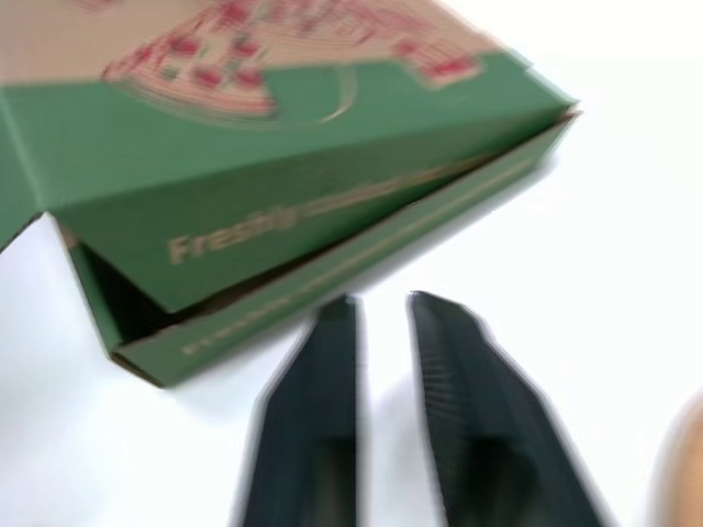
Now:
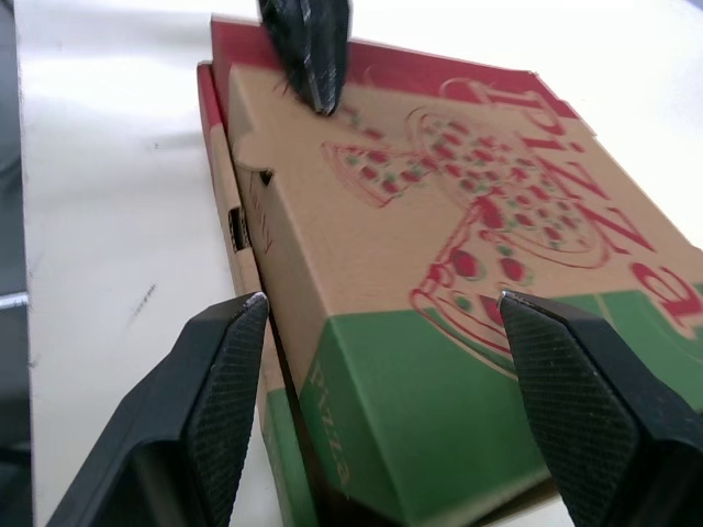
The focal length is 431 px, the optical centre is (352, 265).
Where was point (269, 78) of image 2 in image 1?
out of view
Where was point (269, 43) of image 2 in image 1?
out of view
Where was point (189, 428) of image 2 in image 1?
on the gripper
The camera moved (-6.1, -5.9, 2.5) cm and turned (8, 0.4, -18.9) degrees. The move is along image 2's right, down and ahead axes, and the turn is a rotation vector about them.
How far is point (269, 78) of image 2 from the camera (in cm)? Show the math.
Same point in image 1: out of view, so can't triangulate
Depth by eye ≈ 16.9 cm
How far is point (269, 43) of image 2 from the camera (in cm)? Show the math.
Same point in image 1: out of view, so can't triangulate
Depth by eye ≈ 18.4 cm
